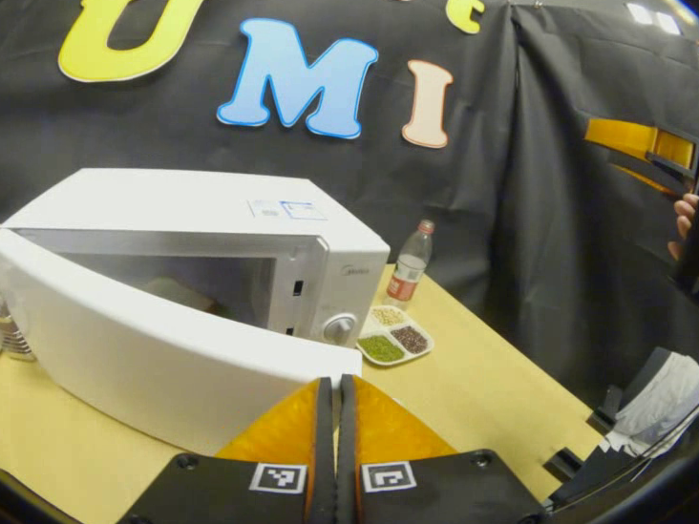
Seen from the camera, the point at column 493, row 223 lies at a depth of 102.2 cm.
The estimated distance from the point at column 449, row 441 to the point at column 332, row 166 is 73.3 cm.
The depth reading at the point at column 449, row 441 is 38.8 cm.
